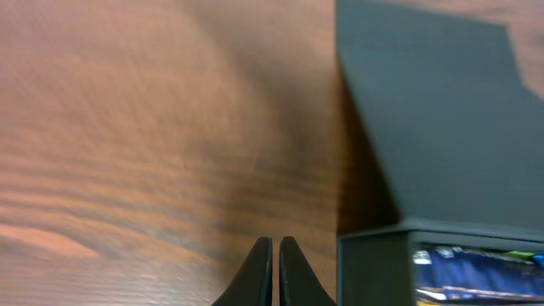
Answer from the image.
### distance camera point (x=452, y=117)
21.0cm.

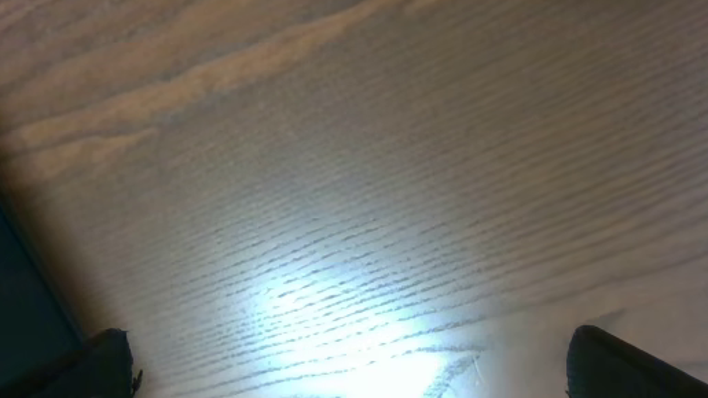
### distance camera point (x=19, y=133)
23.7cm.

